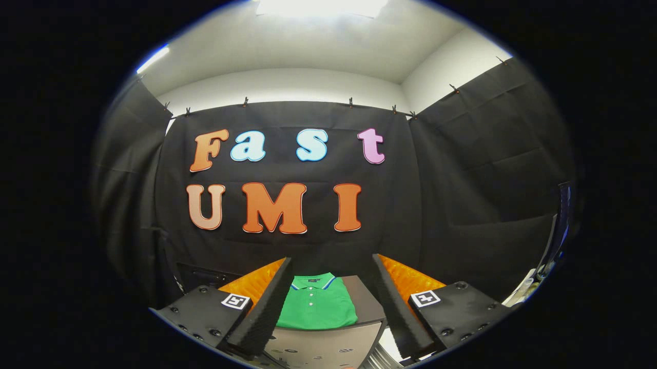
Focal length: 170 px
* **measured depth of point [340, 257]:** 957 millimeters
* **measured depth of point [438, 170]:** 1118 millimeters
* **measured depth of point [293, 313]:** 315 millimeters
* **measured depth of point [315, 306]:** 361 millimeters
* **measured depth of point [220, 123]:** 960 millimeters
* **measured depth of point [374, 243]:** 1018 millimeters
